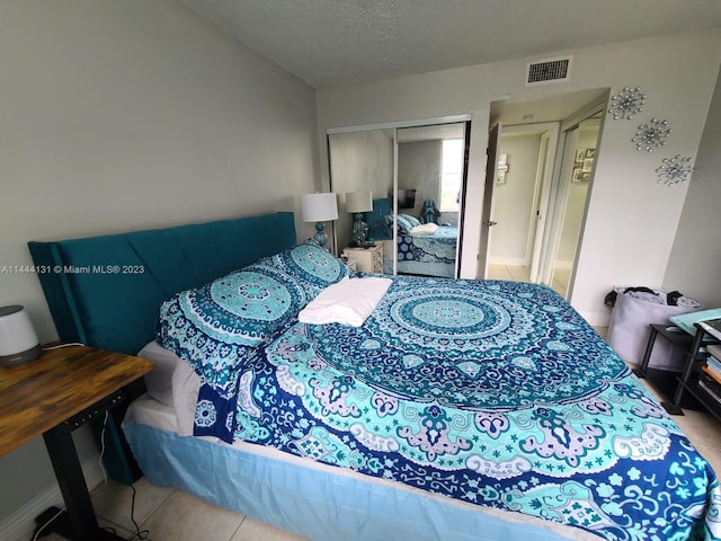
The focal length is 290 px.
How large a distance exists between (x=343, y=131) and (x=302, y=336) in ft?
8.37

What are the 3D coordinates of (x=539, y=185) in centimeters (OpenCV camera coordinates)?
(268, -128, 436)

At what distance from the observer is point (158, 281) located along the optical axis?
4.83ft

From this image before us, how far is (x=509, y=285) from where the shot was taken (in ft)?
6.77

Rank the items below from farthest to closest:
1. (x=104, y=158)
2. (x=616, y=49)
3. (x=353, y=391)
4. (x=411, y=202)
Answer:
(x=411, y=202) → (x=616, y=49) → (x=104, y=158) → (x=353, y=391)

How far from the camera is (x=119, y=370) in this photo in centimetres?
100

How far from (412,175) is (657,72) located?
205cm

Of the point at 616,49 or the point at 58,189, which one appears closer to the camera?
the point at 58,189

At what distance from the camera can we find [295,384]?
1118mm

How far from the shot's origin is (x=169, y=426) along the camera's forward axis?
1.29m

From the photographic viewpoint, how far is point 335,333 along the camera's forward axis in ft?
4.76

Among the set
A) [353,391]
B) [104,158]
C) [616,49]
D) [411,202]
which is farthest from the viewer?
[411,202]

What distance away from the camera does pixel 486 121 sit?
2.71 metres

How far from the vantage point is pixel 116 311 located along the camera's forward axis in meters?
1.30

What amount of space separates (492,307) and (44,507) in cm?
235

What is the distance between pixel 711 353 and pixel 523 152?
381cm

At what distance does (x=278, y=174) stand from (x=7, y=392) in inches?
84.2

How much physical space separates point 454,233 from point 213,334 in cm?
268

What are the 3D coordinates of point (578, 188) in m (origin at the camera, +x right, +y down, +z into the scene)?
(3.42, -1.28, 4.55)

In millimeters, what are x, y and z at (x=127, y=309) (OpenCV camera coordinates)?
(-1075, 180, 1341)

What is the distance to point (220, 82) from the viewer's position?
196cm

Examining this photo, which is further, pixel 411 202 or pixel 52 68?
pixel 411 202

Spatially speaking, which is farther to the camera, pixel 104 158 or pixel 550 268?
pixel 550 268
